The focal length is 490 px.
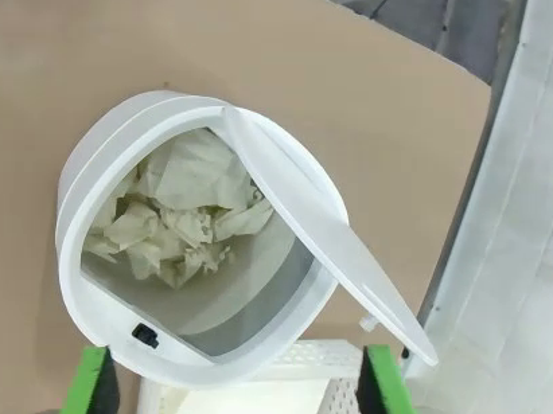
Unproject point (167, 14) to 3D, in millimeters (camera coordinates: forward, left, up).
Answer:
(305, 73, 130)

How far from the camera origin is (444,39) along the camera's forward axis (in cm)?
149.5

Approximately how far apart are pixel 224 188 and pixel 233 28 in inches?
5.13

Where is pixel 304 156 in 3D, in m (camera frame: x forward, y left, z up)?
(0.219, -0.013, 0.023)

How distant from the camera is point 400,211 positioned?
1.439ft

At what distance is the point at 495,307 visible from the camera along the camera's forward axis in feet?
4.800

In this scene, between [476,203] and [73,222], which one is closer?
[73,222]

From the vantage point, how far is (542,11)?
148.0cm

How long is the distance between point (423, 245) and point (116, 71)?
0.321 metres

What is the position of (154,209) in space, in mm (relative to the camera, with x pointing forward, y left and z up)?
(303, 77, -1)

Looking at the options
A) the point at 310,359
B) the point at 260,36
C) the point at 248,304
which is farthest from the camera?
the point at 310,359

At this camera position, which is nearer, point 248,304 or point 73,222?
point 73,222

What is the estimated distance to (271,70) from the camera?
34.8 centimetres

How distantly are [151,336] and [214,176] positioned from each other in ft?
0.297

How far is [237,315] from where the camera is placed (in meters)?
0.280

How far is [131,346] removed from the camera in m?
0.219

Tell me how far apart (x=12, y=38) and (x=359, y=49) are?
10.07 inches

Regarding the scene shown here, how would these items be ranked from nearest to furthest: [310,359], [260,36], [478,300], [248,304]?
[248,304] < [260,36] < [310,359] < [478,300]

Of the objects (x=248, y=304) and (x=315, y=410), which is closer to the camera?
(x=248, y=304)

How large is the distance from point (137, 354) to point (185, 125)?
10.9 cm

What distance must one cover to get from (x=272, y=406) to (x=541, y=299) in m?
1.208

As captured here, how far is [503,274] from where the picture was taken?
1459 mm

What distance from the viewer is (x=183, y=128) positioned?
0.202 meters
